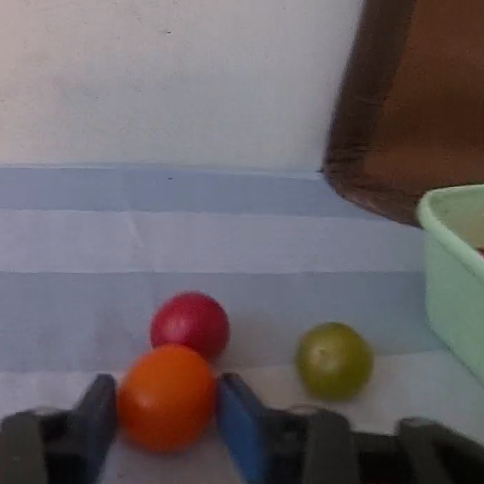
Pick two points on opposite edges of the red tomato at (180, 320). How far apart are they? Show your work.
Real size: about 2.6 cm
Endpoints: (154, 313), (229, 334)
Apparent size = sqrt((229 - 154)^2 + (334 - 313)^2) = 78 px
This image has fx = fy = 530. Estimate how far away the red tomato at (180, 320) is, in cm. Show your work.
Distance from the camera = focal length * real size / apparent size = 530 * 2.6 / 78 = 17.7 cm
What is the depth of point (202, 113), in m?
0.33
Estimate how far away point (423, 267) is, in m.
0.27
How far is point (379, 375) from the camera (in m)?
0.19
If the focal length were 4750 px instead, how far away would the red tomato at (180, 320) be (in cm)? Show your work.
Distance from the camera = focal length * real size / apparent size = 4750 * 2.6 / 78 = 158.3 cm
